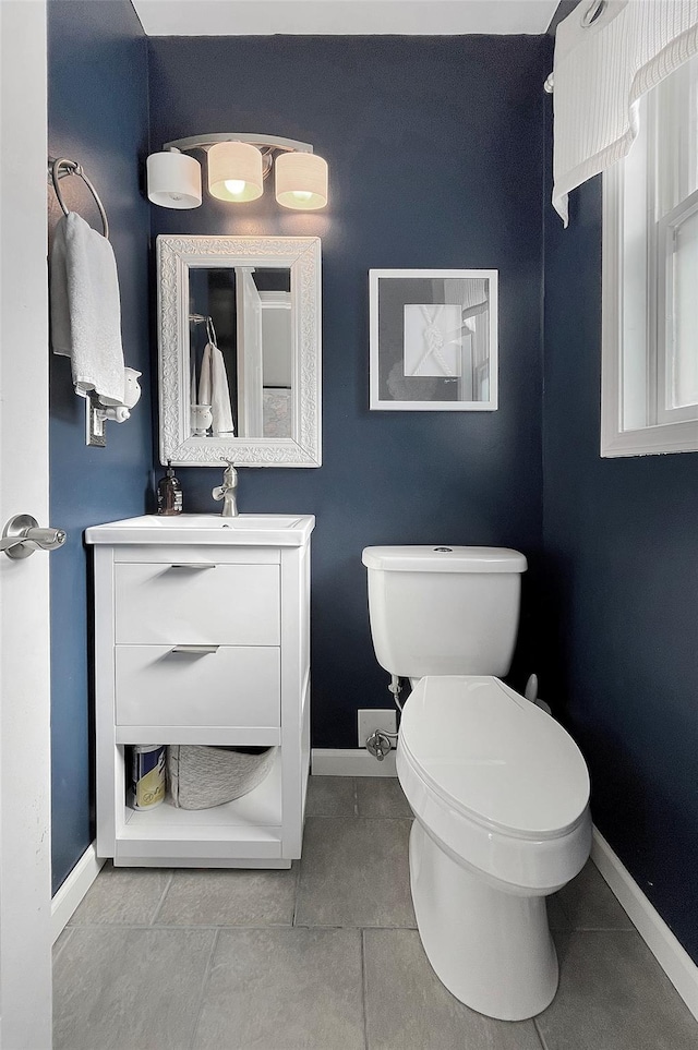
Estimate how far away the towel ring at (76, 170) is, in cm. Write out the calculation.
Edges: (75, 161), (107, 240)
Actual size ≈ 18.1 cm
Size in the image = √((107 − 75)² + (240 − 161)²) = 85 px
Focal length ≈ 600 px
Depth = focal length × actual size ÷ size in the image = 600 × 18.1 ÷ 85 = 127.8 cm
